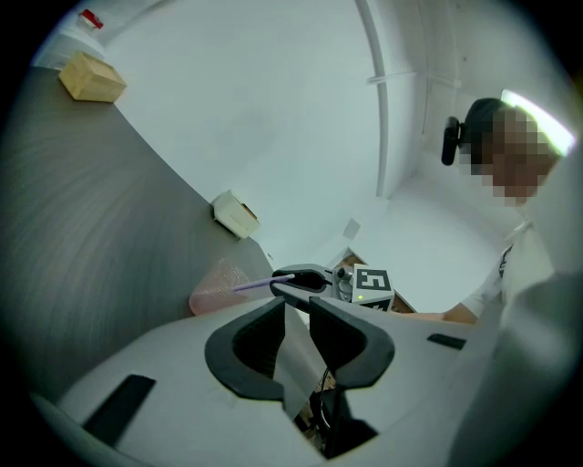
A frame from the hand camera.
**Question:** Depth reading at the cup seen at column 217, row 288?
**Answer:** 213mm.

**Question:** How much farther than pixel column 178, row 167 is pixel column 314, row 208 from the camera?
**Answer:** 606mm.

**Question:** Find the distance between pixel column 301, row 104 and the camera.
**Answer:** 527mm.

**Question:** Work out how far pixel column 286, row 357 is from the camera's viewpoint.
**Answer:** 311mm.

